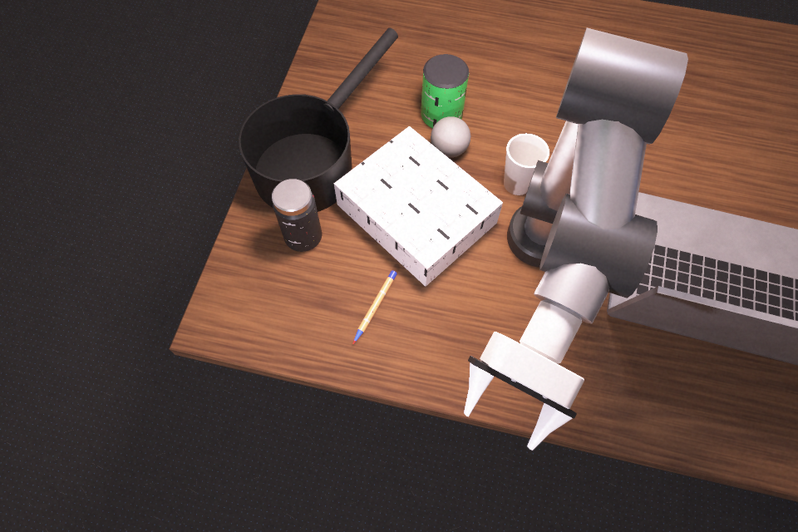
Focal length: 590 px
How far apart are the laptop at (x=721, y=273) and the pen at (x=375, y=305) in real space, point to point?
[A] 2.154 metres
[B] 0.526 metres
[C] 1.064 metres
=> B
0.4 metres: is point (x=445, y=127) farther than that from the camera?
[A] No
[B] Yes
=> B
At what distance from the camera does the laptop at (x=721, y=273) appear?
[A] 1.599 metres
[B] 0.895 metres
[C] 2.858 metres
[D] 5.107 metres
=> B
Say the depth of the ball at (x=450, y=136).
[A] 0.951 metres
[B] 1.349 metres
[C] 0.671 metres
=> A
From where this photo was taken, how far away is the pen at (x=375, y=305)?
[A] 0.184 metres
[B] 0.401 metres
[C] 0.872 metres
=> C
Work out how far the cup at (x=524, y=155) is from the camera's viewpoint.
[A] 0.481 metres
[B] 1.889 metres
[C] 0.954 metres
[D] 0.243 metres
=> C
